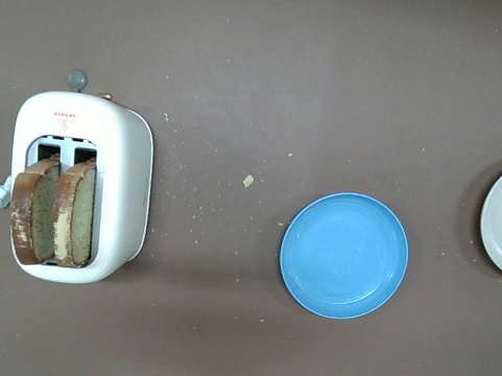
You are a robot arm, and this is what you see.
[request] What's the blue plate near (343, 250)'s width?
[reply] 19.7cm.
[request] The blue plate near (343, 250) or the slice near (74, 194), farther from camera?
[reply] The blue plate.
